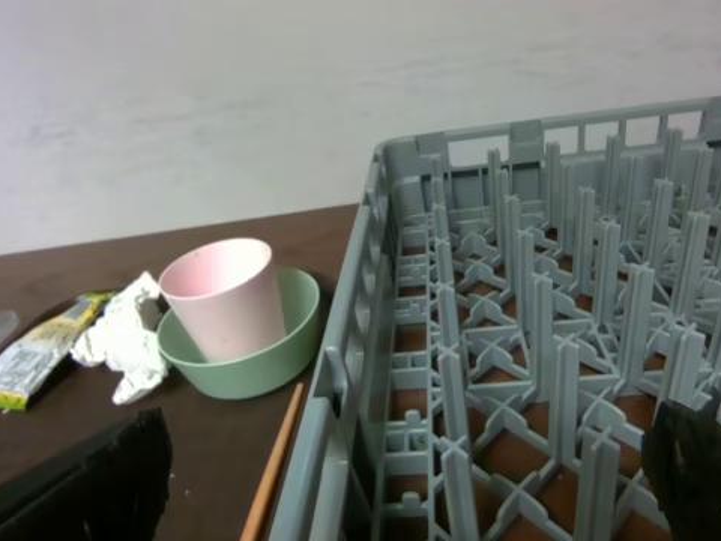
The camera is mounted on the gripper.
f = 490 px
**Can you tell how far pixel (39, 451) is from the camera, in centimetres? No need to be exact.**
35cm

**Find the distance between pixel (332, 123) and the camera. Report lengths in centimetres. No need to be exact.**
58cm

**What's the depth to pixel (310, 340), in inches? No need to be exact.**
14in

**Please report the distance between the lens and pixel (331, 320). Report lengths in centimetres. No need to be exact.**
24cm

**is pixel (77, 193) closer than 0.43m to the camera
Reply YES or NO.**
NO

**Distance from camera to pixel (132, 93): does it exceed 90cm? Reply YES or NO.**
NO

